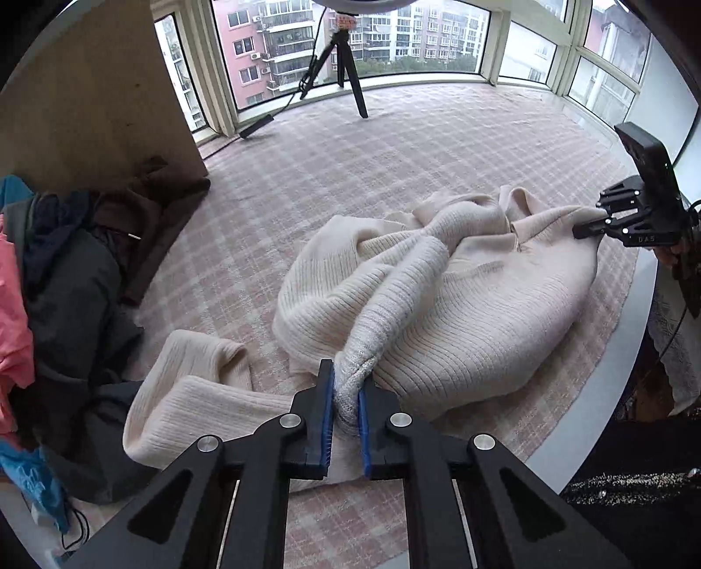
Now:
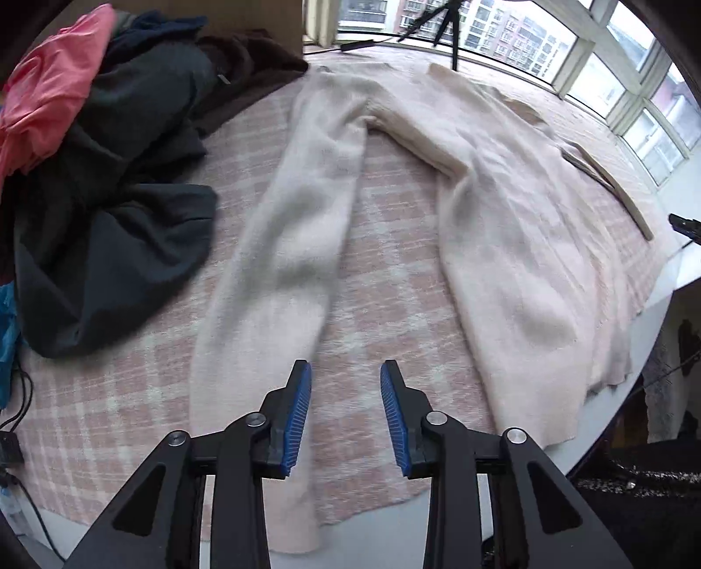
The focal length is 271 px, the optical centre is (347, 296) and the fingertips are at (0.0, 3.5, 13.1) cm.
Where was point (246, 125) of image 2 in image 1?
[165, 286]
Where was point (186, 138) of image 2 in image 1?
[121, 325]
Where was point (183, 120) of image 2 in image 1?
[112, 311]
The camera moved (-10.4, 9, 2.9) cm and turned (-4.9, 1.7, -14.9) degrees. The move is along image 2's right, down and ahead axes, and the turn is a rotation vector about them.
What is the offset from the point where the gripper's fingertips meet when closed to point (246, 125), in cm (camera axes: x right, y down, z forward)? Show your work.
Match in image 1: (165, 286)
Lens distortion: too large to triangulate
Estimated depth ≈ 22.8 cm
Right of the camera ≈ -10.6 cm
Down from the camera ≈ -17.9 cm
From the fingertips = (right, down, depth) - fingertips = (-10.6, -17.9, 22.8) - (0.0, 3.5, 13.1) = (-10.6, -21.4, 9.7) cm
Between the fingers? no
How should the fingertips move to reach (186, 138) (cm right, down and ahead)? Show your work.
Match in image 1: (121, 325)
Lens distortion: too large to triangulate
Estimated depth ≈ 17.6 cm
Right of the camera ≈ -14.1 cm
Down from the camera ≈ -13.9 cm
From the fingertips = (right, down, depth) - fingertips = (-14.1, -13.9, 17.6) - (0.0, 3.5, 13.1) = (-14.1, -17.4, 4.5) cm
Between the fingers? no
